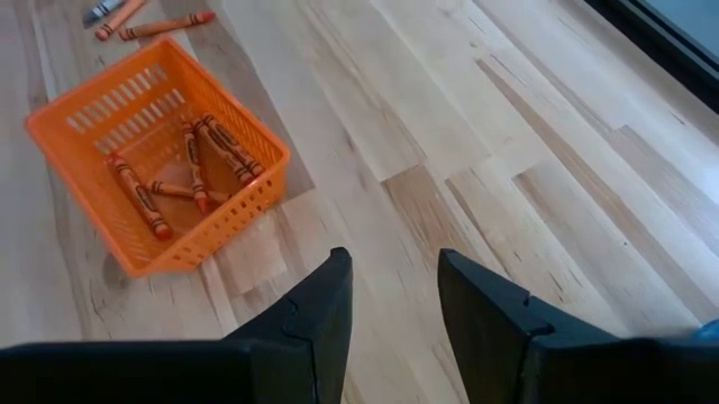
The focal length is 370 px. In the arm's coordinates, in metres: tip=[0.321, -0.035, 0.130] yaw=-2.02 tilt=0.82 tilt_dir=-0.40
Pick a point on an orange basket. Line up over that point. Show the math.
Orange basket: at (118, 116)
Spot straight below the gripper: (395, 326)
Error right in the image ~ -0.207 m
Error up in the image ~ 0.149 m
Image right, in the arm's axes = (cos(yaw), sin(yaw)) = (cos(-2.02), sin(-2.02)) = (-0.434, -0.901)
Image up, in the arm's axes = (-sin(yaw), cos(yaw)) = (0.901, -0.434)
Move = error right * image right + error up * image up = -0.207 * (-0.434, -0.901) + 0.149 * (0.901, -0.434) = (0.224, 0.122) m
Goal = tip + move = (0.321, -0.035) + (0.224, 0.122) = (0.545, 0.087) m
Distance to move = sqrt(0.224**2 + 0.122**2) = 0.255 m
Lined up to begin with (within 0.02 m)? 0.255 >= 0.02, so no
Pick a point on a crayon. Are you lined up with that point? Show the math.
Crayon: at (143, 203)
Spot straight below the gripper: (395, 326)
Error right in the image ~ -0.183 m
Error up in the image ~ 0.085 m
Image right, in the arm's axes = (cos(yaw), sin(yaw)) = (cos(-2.02), sin(-2.02)) = (-0.434, -0.901)
Image up, in the arm's axes = (-sin(yaw), cos(yaw)) = (0.901, -0.434)
Move = error right * image right + error up * image up = -0.183 * (-0.434, -0.901) + 0.085 * (0.901, -0.434) = (0.156, 0.128) m
Goal = tip + move = (0.321, -0.035) + (0.156, 0.128) = (0.477, 0.093) m
Distance to move = sqrt(0.156**2 + 0.128**2) = 0.202 m
Lined up (within 0.02 m)? 0.202 >= 0.02, so no
